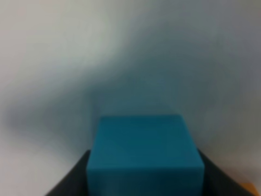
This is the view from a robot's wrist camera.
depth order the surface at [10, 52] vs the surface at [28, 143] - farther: the surface at [28, 143]
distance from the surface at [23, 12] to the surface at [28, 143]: 7.7 centimeters
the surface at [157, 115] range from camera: 14.7 centimeters
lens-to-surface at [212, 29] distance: 12.8 centimeters
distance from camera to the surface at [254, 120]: 14.6 centimeters
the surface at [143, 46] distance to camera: 13.2 centimeters
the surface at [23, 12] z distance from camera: 12.7 centimeters
